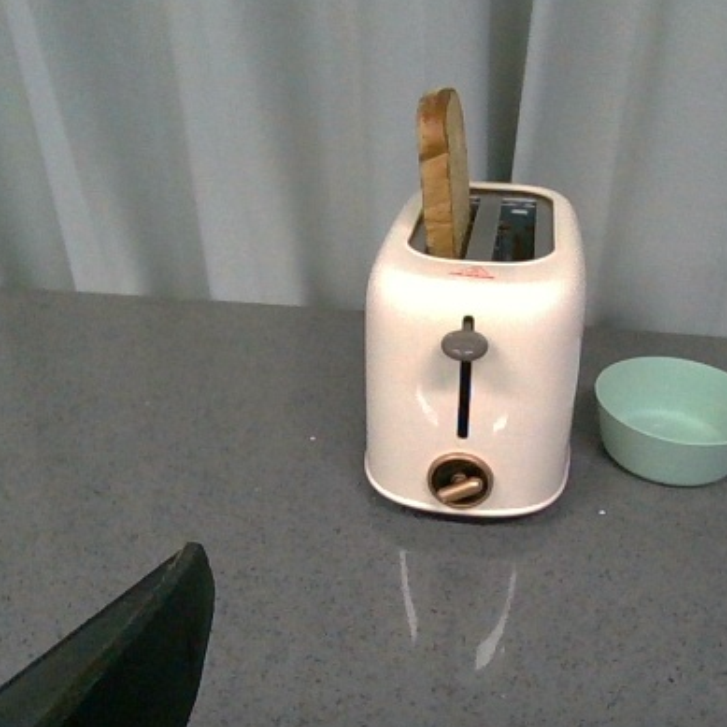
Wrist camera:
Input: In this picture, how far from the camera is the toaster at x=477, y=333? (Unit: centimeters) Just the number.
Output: 38.9
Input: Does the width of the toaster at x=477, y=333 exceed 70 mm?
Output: Yes.
